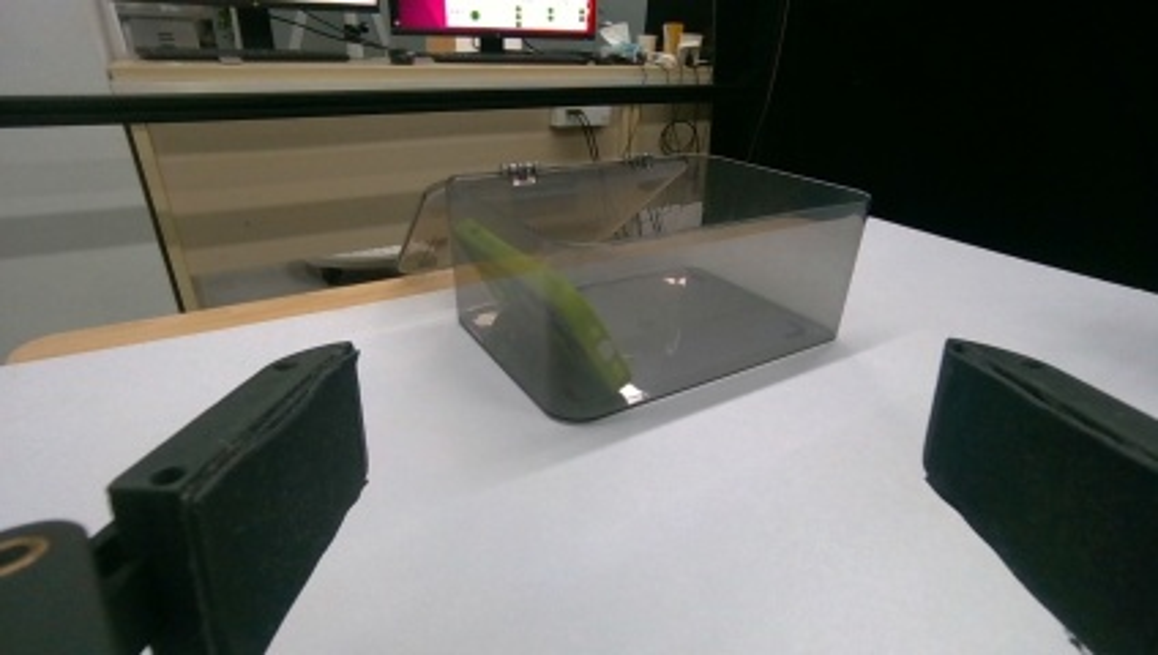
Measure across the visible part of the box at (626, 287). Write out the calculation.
True span ≈ 25.3 cm
Edge pixels: (457, 297), (849, 276)
Span in the image = √((849 − 457)² + (297 − 276)²) = 393 px
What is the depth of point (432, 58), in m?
1.638
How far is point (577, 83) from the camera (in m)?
1.538
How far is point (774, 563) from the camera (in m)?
0.230
